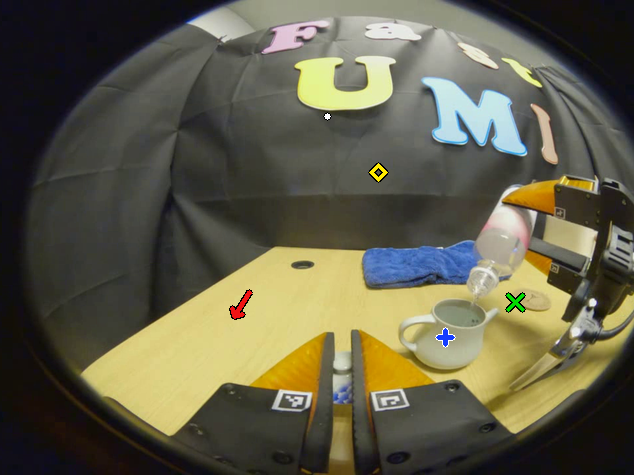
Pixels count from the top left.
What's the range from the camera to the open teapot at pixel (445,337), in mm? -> About 155mm
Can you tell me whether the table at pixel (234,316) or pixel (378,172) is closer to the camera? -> The table at pixel (234,316)
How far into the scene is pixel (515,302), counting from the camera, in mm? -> About 243mm
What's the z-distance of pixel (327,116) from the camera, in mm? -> About 554mm
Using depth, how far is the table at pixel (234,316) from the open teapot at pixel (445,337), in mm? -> About 290mm
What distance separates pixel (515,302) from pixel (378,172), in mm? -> About 519mm
